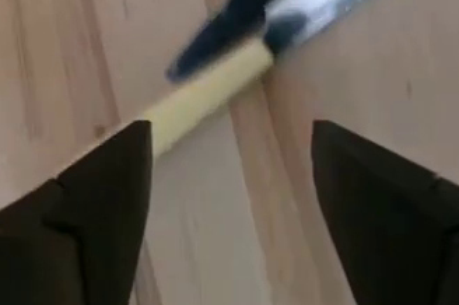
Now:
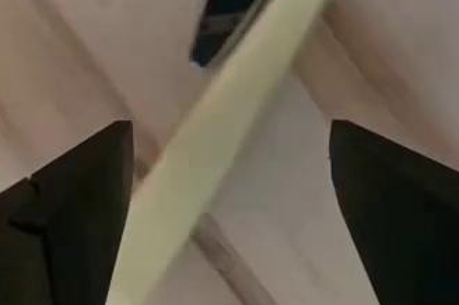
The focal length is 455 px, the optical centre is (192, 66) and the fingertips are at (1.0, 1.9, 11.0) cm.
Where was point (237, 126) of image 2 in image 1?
[176, 131]
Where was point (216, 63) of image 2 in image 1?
[179, 84]
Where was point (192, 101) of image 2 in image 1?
[152, 102]
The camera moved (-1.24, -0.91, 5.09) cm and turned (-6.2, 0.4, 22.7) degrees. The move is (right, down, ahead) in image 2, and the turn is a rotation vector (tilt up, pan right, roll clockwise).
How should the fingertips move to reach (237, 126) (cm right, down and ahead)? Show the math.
Match in image 1: (176, 131)
Lens distortion: small
With the camera's turn undone = (176, 131) rotated by (6.2, -0.4, -22.7) degrees = (190, 84)
Shift in x = 190 - 237 = -47 px
Pixels from centre = 190 - 192 = -2 px
Depth = (focal length * move right - pixels from centre * move ahead) / shift = (455 * (-1.24) - (-2) * 5.09) / (-47) = (-564.2 - (-10.18)) / (-47) = -554.02 / (-47) = 11.8 cm
Right of the camera = (x - centre x) * depth / focal length = (237 - 192) * 11.8 / 455 = 1.2 cm
Down from the camera = (y - centre y) * depth / focal length = (126 - 66) * 11.8 / 455 = 1.6 cm
From the fingertips = (right, down, depth) - fingertips = (1.2, 1.6, 11.8) - (1.0, 1.9, 11.0) = (0.2, -0.3, 0.8) cm
If I closed now, would that point be between the fingertips? maybe
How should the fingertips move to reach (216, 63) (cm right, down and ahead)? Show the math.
Match in image 1: (179, 84)
Lens distortion: small
With the camera's turn undone = (179, 84) rotated by (6.2, -0.4, -22.7) degrees = (174, 40)
Shift in x = 174 - 216 = -42 px
Pixels from centre = 174 - 192 = -18 px
Depth = (focal length * move right - pixels from centre * move ahead) / shift = (455 * (-1.24) - (-18) * 5.09) / (-42) = (-564.2 - (-91.62)) / (-42) = -472.58 / (-42) = 11.3 cm
Right of the camera = (x - centre x) * depth / focal length = (216 - 192) * 11.3 / 455 = 0.6 cm
Down from the camera = (y - centre y) * depth / focal length = (63 - 66) * 11.3 / 455 = -0.1 cm
From the fingertips = (right, down, depth) - fingertips = (0.6, -0.1, 11.3) - (1.0, 1.9, 11.0) = (-0.4, -2.0, 0.3) cm
If I closed now, would that point be between the fingertips? maybe
